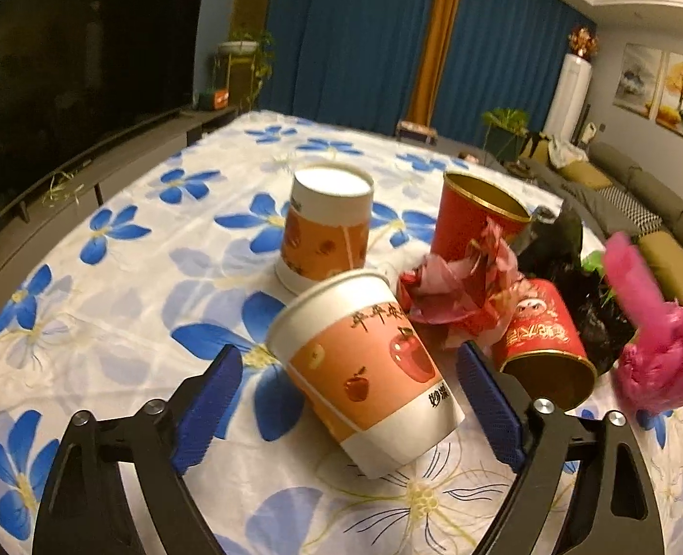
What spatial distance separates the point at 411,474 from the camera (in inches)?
5.02

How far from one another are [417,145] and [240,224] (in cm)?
144.5

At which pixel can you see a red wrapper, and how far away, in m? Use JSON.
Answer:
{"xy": [458, 294], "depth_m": 0.165}

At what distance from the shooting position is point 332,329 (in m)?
0.12

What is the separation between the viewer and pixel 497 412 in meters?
0.08

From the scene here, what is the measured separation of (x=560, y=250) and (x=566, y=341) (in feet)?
0.51

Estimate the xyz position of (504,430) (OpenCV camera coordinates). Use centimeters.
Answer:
(4.8, 4.6, 6.9)

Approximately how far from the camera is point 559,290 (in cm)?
21.1

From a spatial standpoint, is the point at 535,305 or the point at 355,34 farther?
the point at 355,34

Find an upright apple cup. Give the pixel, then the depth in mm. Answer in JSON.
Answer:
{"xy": [326, 231], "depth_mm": 181}

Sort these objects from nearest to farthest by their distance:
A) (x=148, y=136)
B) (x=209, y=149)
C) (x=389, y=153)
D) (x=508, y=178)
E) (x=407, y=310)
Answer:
1. (x=407, y=310)
2. (x=209, y=149)
3. (x=389, y=153)
4. (x=508, y=178)
5. (x=148, y=136)

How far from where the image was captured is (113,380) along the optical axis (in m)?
0.13

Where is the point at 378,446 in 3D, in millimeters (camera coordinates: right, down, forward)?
(14, 65, 100)

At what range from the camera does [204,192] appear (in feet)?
1.01

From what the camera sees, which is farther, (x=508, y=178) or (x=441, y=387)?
(x=508, y=178)

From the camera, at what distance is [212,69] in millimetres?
1750

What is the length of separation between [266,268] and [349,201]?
94mm

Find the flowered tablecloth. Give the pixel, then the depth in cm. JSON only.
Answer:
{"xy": [110, 299], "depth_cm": 17.6}

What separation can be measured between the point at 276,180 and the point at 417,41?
123.33 inches

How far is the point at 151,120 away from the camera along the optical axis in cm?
122.5

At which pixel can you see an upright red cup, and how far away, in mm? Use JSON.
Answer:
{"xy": [474, 222], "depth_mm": 202}
